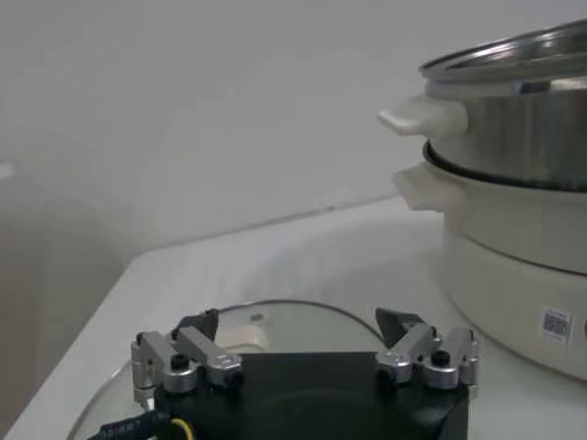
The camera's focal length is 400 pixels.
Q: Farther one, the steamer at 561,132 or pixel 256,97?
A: Farther: pixel 256,97
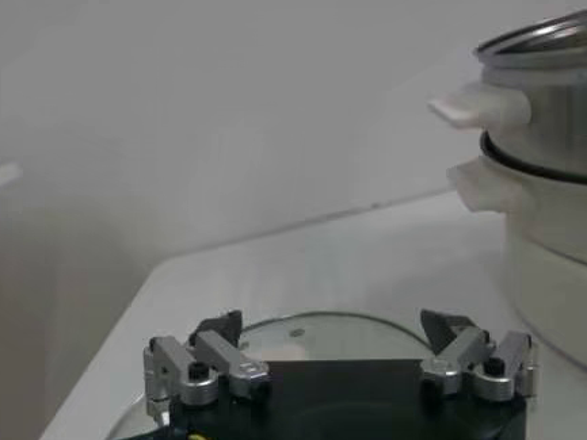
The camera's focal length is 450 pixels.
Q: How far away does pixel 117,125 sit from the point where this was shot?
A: Its depth is about 25.5 in.
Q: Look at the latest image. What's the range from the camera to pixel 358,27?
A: Looks like 23.1 in.
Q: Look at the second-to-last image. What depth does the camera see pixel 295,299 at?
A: Looks like 17.9 in.
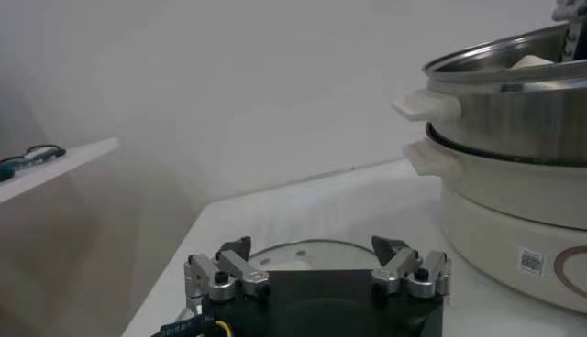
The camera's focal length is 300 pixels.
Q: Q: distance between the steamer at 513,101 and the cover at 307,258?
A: Roughly 12.0 in.
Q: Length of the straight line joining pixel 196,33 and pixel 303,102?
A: That's roughly 10.0 in.
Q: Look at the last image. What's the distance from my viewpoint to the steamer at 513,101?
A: Roughly 9.0 in from the viewpoint.
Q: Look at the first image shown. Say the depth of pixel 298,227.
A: 25.7 in.
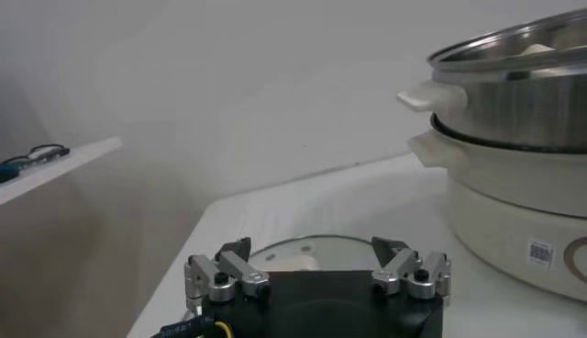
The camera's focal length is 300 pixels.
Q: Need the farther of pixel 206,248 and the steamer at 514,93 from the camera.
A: Pixel 206,248 is further away.
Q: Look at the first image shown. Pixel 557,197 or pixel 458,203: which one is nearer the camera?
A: The nearer one is pixel 557,197.
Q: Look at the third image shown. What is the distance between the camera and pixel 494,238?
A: Roughly 11.2 in from the viewpoint.
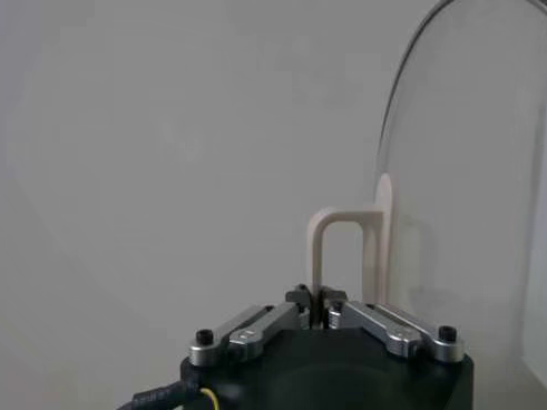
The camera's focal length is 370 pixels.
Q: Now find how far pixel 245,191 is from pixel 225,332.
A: Straight line: 15.2 in.
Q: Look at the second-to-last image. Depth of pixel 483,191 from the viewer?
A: About 11.3 in.
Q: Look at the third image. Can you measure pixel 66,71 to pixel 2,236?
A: My estimate is 20.1 in.
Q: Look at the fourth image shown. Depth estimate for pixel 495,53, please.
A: 15.4 in or so.
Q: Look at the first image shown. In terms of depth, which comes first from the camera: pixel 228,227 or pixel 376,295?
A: Pixel 376,295 is nearer the lens.
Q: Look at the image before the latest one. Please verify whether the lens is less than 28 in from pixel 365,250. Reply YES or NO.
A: YES.
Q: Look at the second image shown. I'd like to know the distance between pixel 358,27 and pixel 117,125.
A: It comes to 14.4 in.
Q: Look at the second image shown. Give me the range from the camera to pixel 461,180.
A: It's roughly 13.2 in from the lens.
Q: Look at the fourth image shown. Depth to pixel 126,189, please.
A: 29.0 in from the camera.
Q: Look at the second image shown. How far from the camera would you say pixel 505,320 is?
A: 14.6 in from the camera.
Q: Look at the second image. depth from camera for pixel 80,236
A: That's 28.3 in.
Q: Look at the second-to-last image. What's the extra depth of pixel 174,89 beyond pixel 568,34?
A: 10.2 in more distance.
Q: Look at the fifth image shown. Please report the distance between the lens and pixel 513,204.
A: The depth is 19.8 in.
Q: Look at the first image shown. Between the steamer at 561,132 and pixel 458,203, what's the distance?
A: ~3.3 in
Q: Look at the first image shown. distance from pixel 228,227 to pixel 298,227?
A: That's roughly 5.0 in.
